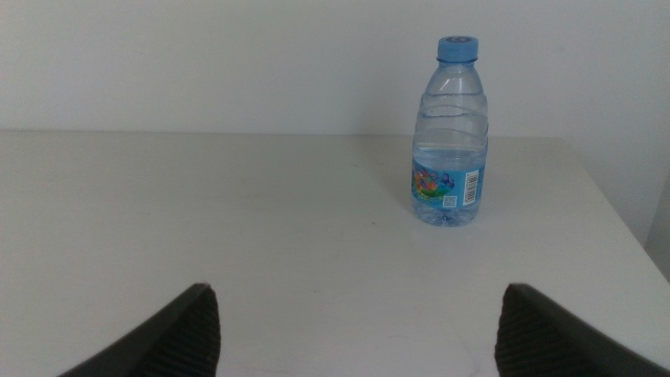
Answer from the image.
[request] What's the planar correction from the current tool axis to the blue cap?
[reply] 3.5 inches to the right and 1.8 inches up
[request] How far forward along the gripper's axis does the blue cap sit relative to the gripper's fingertips?
[reply] about 11.4 inches
